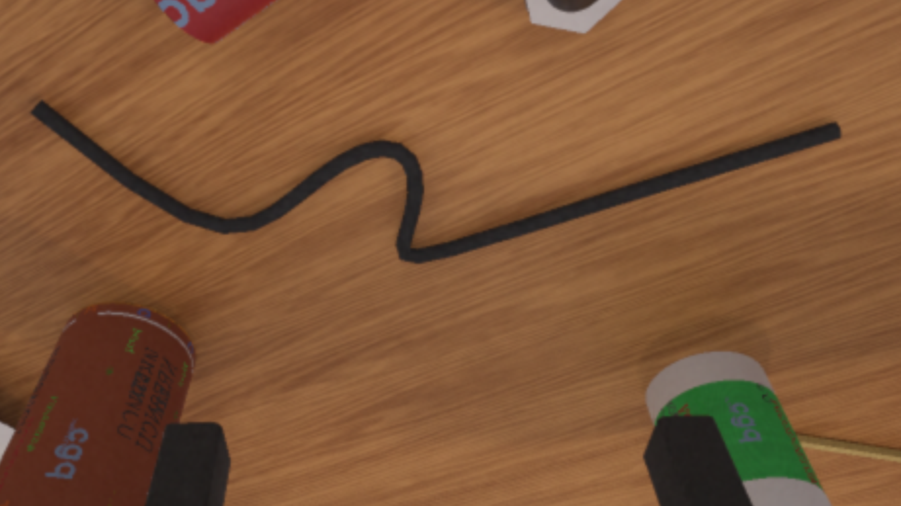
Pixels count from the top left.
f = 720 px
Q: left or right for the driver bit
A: Right
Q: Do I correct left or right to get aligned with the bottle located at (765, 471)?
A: Right
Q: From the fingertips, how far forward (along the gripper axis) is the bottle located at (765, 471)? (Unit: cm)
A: ~6.5 centimetres
